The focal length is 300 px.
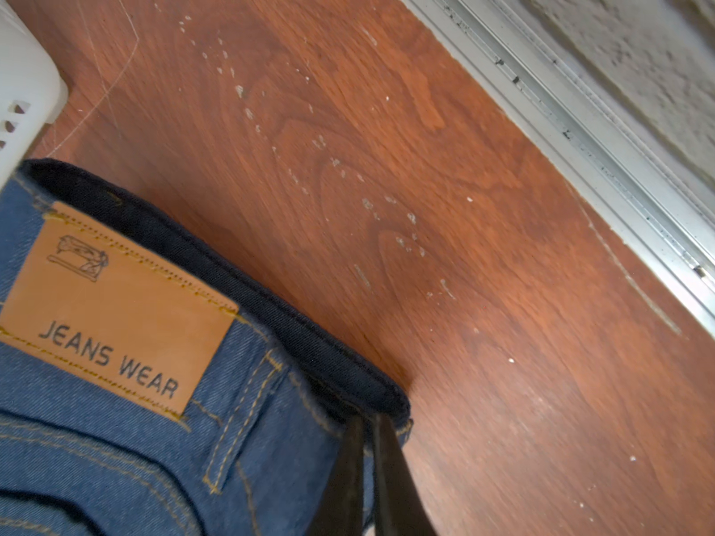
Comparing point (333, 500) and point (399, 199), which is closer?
point (333, 500)

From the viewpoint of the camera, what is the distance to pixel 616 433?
0.114 meters

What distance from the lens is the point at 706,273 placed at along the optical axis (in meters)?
0.147

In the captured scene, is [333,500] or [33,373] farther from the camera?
[33,373]

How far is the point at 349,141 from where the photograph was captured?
128mm

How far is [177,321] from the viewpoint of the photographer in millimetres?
117

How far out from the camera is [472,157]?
118 millimetres

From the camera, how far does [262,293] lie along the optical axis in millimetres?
139

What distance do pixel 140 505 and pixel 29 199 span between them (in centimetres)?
12.0

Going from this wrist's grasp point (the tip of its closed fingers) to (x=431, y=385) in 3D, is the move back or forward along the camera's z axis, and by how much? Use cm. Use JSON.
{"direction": "forward", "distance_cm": 3.3}

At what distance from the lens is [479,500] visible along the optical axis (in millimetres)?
128

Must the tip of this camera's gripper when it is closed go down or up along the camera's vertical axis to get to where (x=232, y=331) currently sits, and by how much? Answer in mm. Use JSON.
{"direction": "up", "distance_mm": 26}

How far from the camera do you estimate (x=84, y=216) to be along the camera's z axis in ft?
0.362

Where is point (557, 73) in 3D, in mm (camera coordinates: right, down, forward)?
(107, -97, 154)

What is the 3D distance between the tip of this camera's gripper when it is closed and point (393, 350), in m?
0.040

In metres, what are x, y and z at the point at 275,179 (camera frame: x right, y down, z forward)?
(-0.037, -0.038, 0.137)

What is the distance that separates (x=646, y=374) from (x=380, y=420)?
0.105 metres

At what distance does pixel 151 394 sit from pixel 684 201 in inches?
10.22

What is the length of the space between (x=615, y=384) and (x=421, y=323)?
3.03 inches

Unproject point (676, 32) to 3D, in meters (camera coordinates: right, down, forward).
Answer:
(0.111, -0.077, 0.098)

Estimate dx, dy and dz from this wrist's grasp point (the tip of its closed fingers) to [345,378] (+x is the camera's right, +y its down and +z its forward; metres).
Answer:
(-0.008, -0.004, 0.036)

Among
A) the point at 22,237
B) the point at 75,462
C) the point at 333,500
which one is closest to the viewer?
the point at 333,500

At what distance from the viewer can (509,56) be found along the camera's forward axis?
15.8cm

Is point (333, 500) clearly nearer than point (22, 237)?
Yes

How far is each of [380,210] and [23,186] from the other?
0.418 ft

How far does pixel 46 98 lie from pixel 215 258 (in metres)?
0.106

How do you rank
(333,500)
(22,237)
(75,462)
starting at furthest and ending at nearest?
(75,462) > (22,237) > (333,500)
